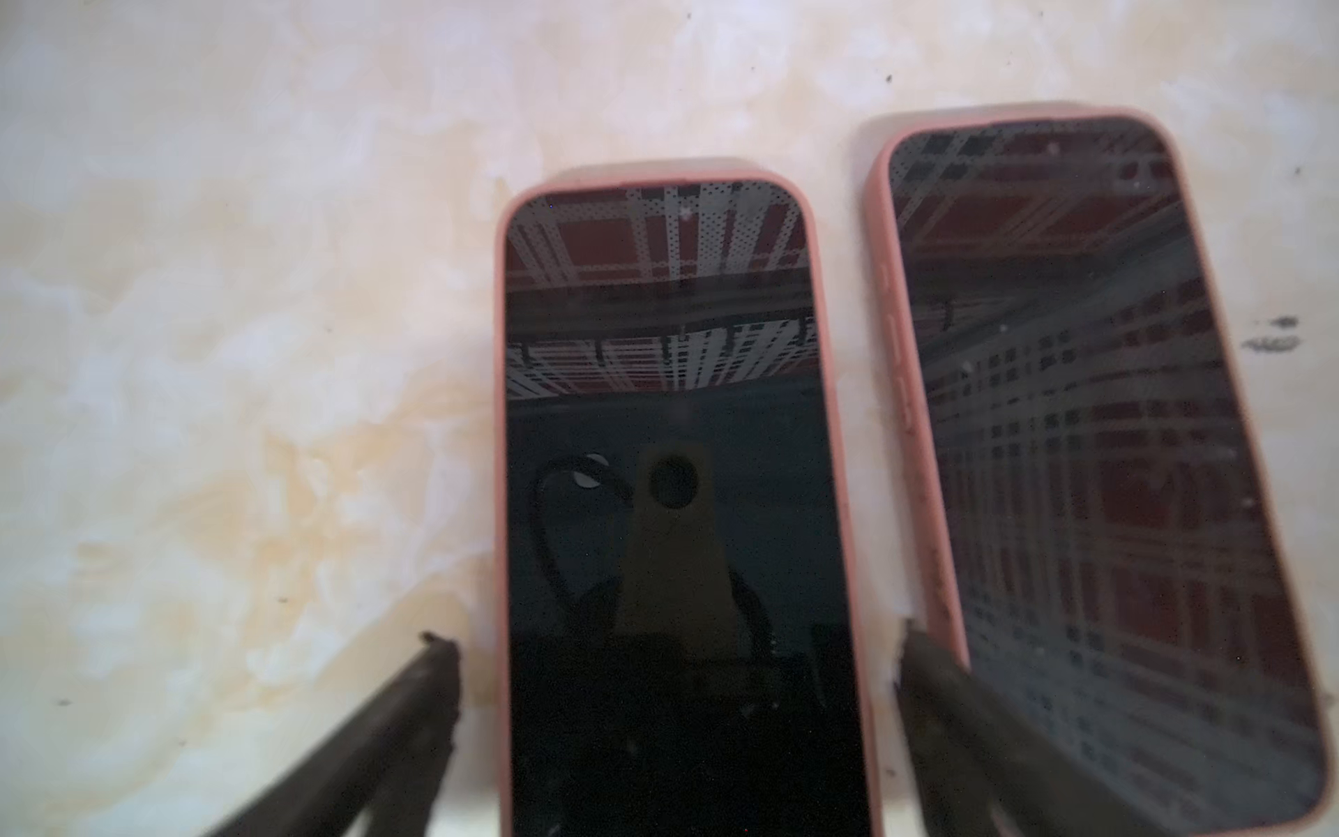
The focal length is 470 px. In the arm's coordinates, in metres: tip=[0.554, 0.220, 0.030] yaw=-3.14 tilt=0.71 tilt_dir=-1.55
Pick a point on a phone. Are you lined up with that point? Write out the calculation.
Phone: pixel (685, 713)
Spot straight below the gripper: (673, 674)
Gap right in the image ~ 0.003 m
Gap up in the image ~ -0.007 m
Image right, in the arm's axes = (cos(yaw), sin(yaw)) = (cos(-3.14), sin(-3.14)) = (-1.000, -0.002)
Image up, in the arm's axes = (-sin(yaw), cos(yaw)) = (0.002, -1.000)
Move = gap right * image right + gap up * image up = 0.003 * (-1.000, -0.002) + (-0.007) * (0.002, -1.000) = (-0.003, 0.007) m
New position = tip + move = (0.554, 0.220) + (-0.003, 0.007) = (0.551, 0.227) m
Distance to move = sqrt((-0.003)**2 + 0.007**2) = 0.008 m
Lined up (within 0.02 m)? 0.008 < 0.02, so yes
